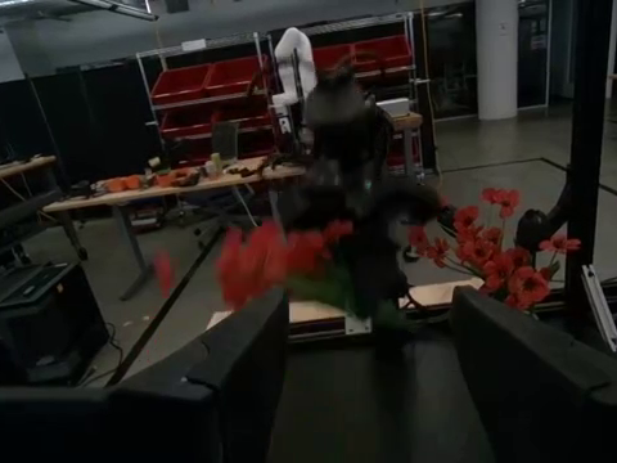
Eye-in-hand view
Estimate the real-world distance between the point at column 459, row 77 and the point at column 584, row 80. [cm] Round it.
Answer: 574
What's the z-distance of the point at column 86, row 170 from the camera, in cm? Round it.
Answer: 393
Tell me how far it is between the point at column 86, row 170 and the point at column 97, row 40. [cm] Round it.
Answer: 168
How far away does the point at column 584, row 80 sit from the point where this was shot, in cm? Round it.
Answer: 61
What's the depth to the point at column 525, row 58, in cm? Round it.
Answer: 571
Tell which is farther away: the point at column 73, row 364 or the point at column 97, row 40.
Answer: point at column 97, row 40
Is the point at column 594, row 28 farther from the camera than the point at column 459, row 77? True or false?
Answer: false
